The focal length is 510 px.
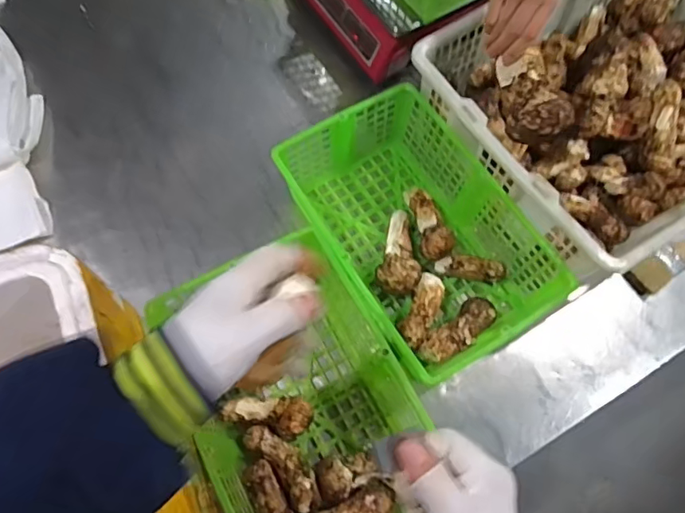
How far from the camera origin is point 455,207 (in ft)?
2.30

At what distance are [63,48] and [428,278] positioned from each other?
71.1cm

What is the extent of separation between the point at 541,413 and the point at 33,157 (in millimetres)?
772

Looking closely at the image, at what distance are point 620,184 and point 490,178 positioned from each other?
0.17 meters

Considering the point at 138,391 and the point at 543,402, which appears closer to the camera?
the point at 138,391

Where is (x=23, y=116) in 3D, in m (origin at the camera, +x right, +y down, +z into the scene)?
(-0.466, -0.205, 0.741)

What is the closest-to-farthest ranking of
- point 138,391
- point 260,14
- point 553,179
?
point 138,391 < point 553,179 < point 260,14

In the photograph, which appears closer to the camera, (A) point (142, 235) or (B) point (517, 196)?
(B) point (517, 196)

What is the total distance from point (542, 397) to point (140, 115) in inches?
27.37

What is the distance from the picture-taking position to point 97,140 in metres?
0.75

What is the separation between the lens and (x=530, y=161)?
2.251ft

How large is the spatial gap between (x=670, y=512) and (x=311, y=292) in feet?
4.71

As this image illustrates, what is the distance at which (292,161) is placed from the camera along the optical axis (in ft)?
2.19

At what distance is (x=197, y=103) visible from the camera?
0.79m

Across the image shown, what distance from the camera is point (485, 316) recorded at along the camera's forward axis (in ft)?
2.00

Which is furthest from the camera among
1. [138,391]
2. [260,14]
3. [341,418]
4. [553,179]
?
[260,14]

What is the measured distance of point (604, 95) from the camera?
63.4 cm

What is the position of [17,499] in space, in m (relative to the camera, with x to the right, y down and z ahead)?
(-0.153, 0.114, 0.239)

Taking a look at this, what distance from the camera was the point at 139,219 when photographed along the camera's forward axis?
0.70 meters

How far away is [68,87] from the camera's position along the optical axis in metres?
0.84

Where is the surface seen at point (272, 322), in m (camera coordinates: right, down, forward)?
(-0.042, 0.040, 0.305)

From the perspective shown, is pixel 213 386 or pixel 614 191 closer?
pixel 213 386

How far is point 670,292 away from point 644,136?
206 millimetres
